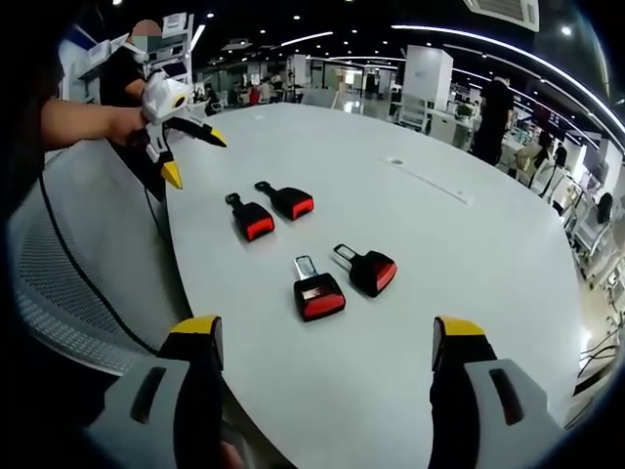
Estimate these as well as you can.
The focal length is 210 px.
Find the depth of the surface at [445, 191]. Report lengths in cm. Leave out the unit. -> 50.2
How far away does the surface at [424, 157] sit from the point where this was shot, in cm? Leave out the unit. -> 70.9
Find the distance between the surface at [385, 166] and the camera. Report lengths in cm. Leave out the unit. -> 58.9
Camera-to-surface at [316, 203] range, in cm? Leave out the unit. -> 41.1
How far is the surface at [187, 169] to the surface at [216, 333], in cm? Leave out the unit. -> 65.3
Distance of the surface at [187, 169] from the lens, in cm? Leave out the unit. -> 55.6
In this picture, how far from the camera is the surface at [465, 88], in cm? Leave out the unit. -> 290.3
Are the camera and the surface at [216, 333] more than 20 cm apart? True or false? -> False.
